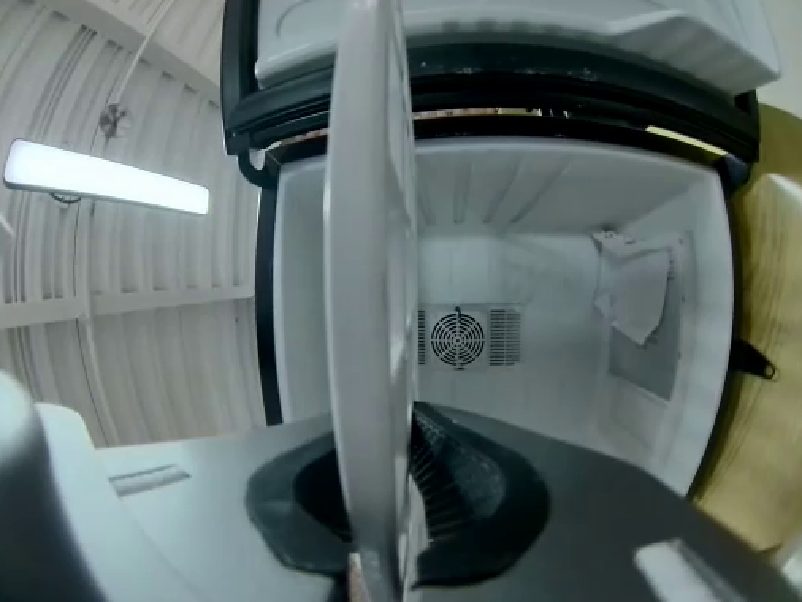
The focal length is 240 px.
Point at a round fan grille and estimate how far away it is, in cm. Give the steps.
Position in the image: (458, 336)
Opposite edges: (458, 312), (458, 366)
Size in pixels = 366 - 312 = 54 px
True size ≈ 5.9 cm
Depth = focal length · true size / size in pixels = 240 · 5.9 / 54 = 26.2 cm
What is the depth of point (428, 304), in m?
0.249
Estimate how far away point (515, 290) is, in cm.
23.9
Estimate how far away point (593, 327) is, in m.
0.221
